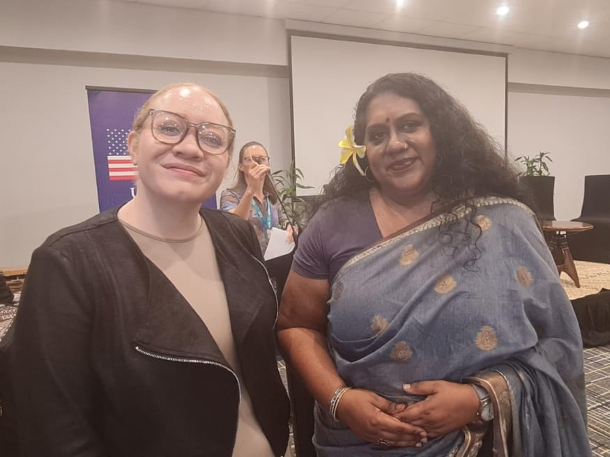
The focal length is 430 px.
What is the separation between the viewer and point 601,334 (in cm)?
323

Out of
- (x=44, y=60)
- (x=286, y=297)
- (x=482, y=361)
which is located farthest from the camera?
(x=44, y=60)

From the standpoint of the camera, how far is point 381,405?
960 millimetres

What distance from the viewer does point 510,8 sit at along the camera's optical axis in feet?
14.0

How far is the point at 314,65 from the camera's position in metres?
4.42

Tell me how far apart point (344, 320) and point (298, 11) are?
3801 millimetres

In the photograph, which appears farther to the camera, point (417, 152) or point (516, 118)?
point (516, 118)

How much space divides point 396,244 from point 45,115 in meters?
3.69

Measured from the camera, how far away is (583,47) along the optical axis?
584 cm

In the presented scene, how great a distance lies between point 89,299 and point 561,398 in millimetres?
1024

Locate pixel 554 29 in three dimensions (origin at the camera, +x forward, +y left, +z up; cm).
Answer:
(501, -286, 229)

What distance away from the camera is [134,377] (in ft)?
2.49

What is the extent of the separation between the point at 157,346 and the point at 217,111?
1.62 ft

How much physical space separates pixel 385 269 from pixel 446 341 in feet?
0.67

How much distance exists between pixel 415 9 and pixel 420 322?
404 centimetres

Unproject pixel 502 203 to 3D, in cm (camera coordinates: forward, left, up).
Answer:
(105, -48, 6)

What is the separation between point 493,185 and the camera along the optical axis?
1.09 metres

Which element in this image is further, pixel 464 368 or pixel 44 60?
pixel 44 60

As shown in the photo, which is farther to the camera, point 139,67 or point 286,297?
point 139,67

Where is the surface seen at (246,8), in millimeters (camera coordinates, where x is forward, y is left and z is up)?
(3903, 536, 2016)

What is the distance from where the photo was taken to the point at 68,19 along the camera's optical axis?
3.48 m

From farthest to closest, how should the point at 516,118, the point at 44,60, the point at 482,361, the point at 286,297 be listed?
the point at 516,118 > the point at 44,60 > the point at 286,297 > the point at 482,361

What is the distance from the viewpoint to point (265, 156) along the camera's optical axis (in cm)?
278
